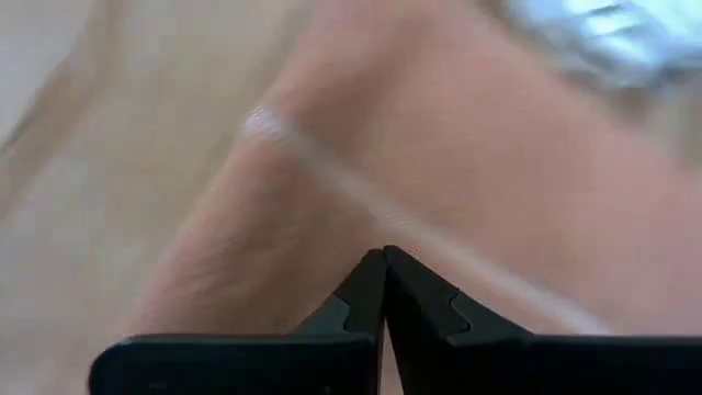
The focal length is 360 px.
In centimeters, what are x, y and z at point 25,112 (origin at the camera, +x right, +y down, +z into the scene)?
(-9.6, -2.6, 10.3)

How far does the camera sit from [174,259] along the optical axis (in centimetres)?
11.4

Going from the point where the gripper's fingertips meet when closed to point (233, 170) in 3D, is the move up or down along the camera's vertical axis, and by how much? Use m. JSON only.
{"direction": "up", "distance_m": 0.030}

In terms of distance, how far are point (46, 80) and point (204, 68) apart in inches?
1.76

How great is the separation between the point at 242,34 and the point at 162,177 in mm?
57

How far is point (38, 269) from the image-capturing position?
103 millimetres

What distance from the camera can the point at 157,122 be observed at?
11.5cm

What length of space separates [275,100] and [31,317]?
100 mm

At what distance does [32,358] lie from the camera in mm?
102

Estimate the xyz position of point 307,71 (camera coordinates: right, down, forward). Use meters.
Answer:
(-0.018, -0.049, 0.134)

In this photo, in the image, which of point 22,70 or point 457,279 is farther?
point 457,279

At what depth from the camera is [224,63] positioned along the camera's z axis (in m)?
0.123

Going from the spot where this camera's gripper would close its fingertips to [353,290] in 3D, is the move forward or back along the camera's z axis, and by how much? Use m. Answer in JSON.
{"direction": "back", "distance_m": 0.036}

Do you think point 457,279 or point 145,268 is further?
point 457,279

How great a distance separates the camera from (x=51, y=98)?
0.105 metres

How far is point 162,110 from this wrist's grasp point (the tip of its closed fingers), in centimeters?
8.8

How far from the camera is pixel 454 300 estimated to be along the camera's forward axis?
2.74 inches

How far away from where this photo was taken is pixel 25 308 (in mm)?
102

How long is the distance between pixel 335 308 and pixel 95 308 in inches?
3.43

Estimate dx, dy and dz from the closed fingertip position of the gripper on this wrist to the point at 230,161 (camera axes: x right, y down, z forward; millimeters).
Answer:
(-53, -33, 13)

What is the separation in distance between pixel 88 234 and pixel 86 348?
1.35 inches

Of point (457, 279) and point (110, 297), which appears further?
point (457, 279)

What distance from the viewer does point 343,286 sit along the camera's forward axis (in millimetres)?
75

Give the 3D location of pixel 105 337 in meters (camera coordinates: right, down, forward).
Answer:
(-0.076, 0.042, 0.108)

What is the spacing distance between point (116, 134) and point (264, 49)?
0.057 metres
